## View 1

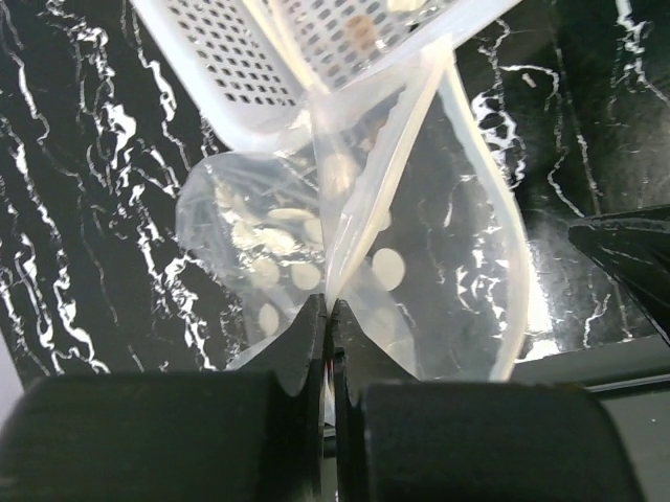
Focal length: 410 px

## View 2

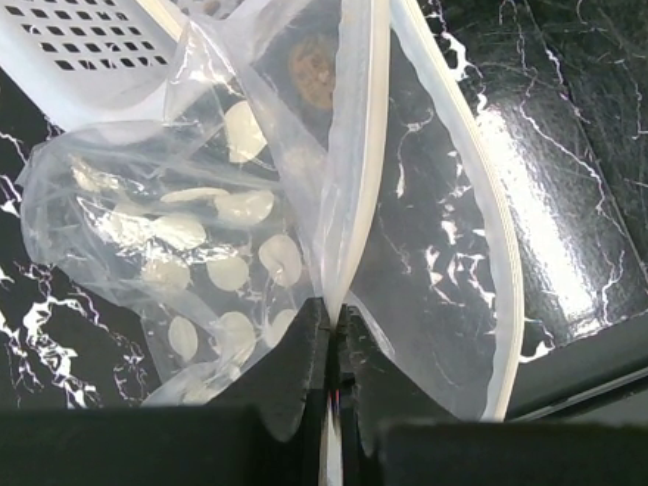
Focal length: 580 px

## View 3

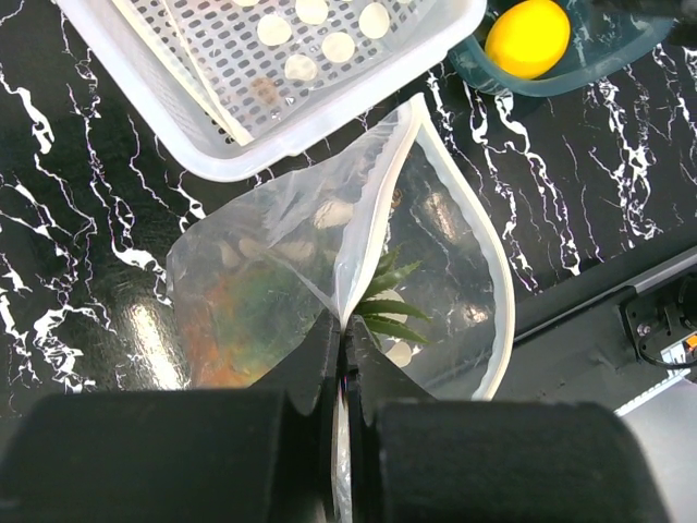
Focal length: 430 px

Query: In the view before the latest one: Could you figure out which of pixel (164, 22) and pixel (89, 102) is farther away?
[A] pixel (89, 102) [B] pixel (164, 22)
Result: [B] pixel (164, 22)
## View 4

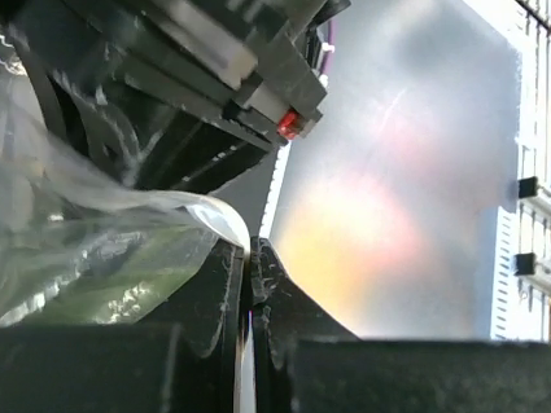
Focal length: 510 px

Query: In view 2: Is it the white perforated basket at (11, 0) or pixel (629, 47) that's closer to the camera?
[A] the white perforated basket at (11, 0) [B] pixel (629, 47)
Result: [A] the white perforated basket at (11, 0)
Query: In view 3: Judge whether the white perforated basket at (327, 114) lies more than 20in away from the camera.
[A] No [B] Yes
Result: [A] No
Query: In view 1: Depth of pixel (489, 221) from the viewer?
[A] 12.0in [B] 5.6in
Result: [A] 12.0in
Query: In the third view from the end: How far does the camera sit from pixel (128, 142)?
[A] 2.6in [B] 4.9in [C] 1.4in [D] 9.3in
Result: [D] 9.3in
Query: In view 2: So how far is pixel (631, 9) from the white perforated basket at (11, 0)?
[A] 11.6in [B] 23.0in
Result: [A] 11.6in
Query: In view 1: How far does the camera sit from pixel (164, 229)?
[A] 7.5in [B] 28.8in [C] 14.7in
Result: [C] 14.7in
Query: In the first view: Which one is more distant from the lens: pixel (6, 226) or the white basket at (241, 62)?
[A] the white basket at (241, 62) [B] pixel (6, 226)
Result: [B] pixel (6, 226)
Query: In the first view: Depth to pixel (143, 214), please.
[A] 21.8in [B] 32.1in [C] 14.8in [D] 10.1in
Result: [C] 14.8in
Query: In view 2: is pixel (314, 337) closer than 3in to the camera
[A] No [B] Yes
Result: [A] No
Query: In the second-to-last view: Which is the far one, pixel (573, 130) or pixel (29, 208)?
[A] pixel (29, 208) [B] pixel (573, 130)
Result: [B] pixel (573, 130)
